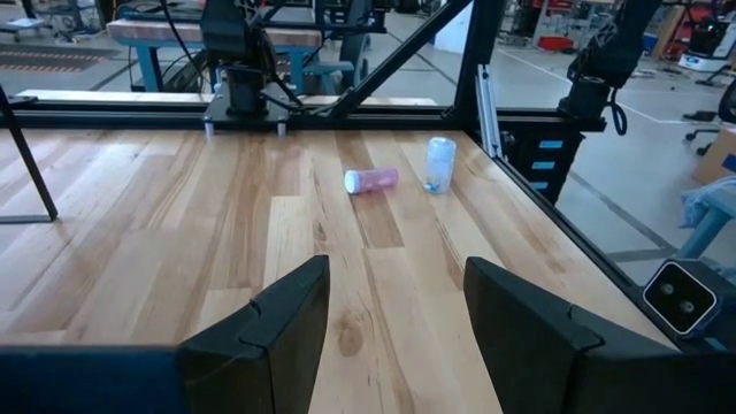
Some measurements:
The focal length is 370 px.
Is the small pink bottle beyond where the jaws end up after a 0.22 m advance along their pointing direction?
Yes.
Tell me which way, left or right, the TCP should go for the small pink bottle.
Left, judging by the image.
